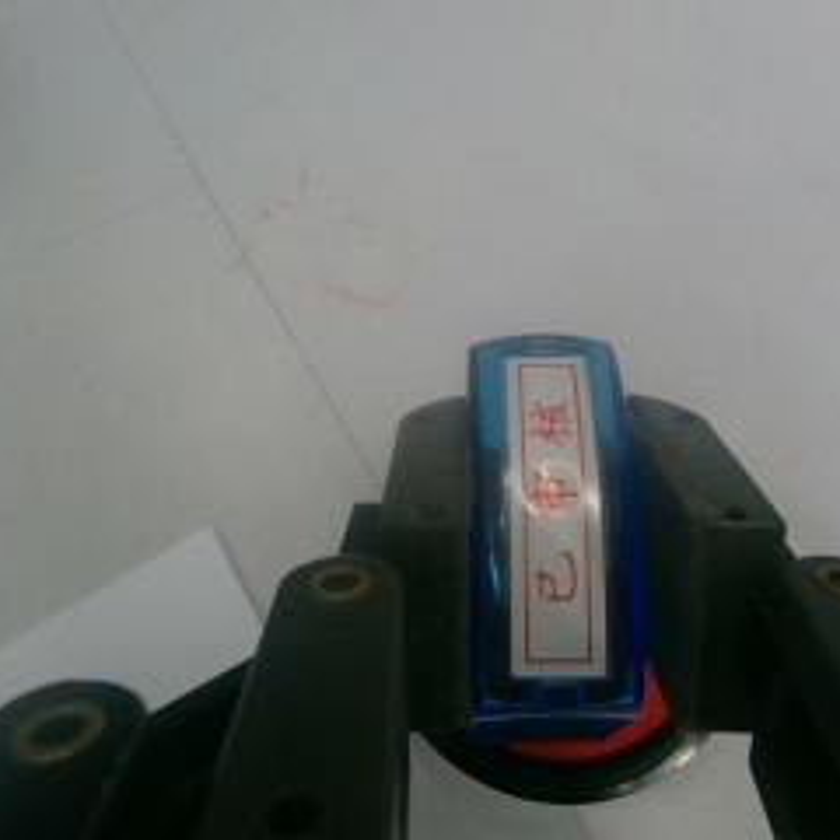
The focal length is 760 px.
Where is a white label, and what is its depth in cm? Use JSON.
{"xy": [558, 586], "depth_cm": 8.6}
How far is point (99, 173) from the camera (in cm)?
21.0
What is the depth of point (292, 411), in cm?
17.7
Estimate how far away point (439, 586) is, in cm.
7.7
